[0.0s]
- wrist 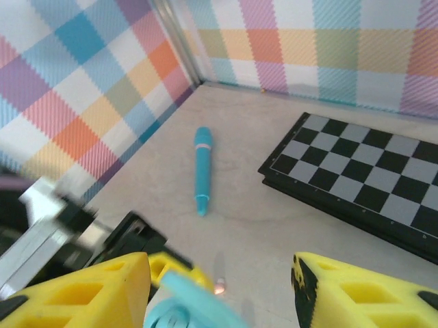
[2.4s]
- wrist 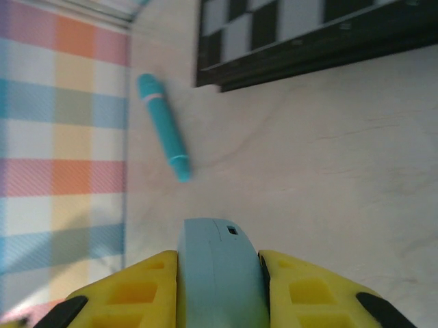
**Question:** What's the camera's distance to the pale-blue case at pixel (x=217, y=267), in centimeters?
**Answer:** 7.7

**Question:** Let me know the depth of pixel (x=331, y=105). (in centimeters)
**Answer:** 23.4

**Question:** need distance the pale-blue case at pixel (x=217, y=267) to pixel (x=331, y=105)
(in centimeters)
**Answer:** 20.4

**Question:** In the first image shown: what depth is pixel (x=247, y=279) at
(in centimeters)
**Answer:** 44.7

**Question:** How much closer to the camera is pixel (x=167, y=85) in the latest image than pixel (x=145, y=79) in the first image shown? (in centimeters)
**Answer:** 30.1

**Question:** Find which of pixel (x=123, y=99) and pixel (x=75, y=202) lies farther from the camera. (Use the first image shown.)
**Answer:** pixel (x=123, y=99)

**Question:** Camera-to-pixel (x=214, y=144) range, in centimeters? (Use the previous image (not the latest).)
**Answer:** 68.4

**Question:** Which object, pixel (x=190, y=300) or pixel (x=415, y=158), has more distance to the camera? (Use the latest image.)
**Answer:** pixel (x=415, y=158)

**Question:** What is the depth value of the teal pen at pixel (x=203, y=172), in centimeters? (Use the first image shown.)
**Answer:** 59.6

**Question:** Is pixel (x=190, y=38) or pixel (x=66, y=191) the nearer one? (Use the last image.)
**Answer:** pixel (x=190, y=38)

